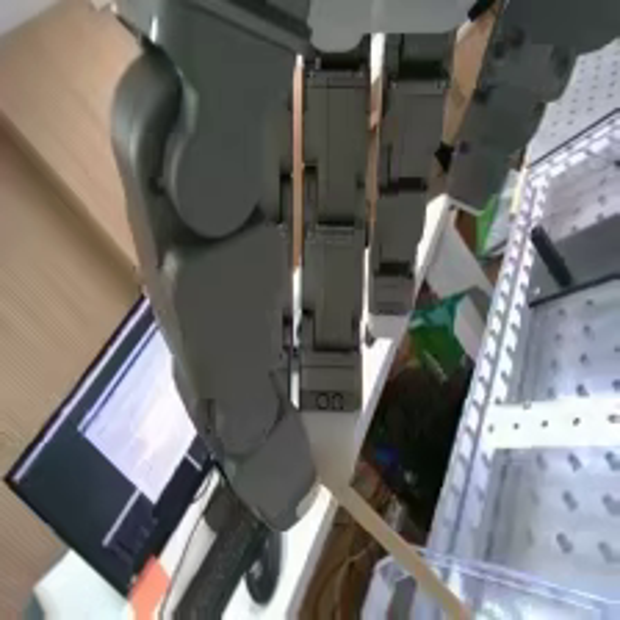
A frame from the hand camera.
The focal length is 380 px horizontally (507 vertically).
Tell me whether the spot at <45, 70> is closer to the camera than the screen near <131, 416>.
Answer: no
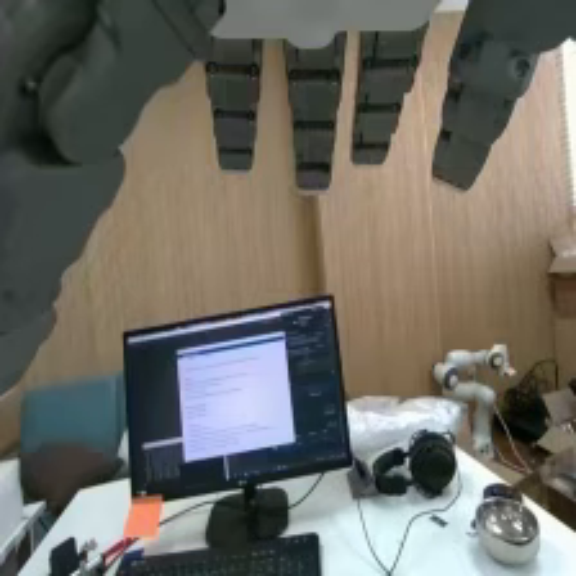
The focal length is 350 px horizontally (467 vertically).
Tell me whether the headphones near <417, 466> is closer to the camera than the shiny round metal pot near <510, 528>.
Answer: no
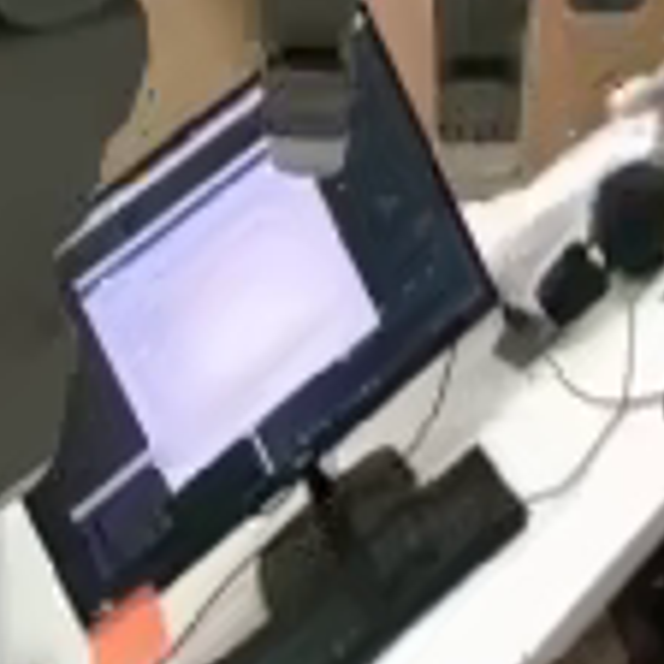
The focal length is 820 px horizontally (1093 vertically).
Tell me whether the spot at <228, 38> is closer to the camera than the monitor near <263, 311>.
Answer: no
